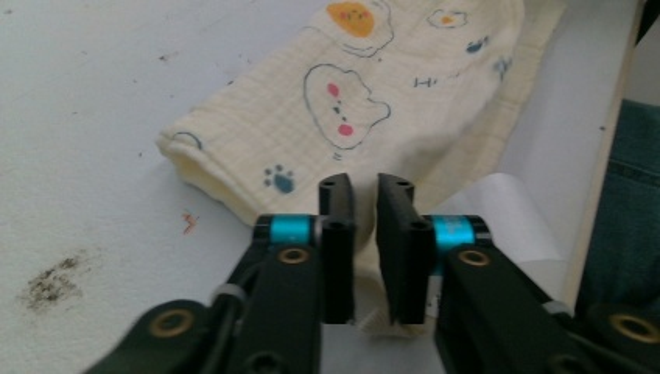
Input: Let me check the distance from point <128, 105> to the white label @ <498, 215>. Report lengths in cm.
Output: 21.1 centimeters.
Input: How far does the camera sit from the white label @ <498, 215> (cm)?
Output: 14.8 centimeters.
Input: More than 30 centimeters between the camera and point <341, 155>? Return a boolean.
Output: False
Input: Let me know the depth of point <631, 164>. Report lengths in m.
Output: 0.291 meters.
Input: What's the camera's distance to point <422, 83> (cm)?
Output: 20.5 centimeters.
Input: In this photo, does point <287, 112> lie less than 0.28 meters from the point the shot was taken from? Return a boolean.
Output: True
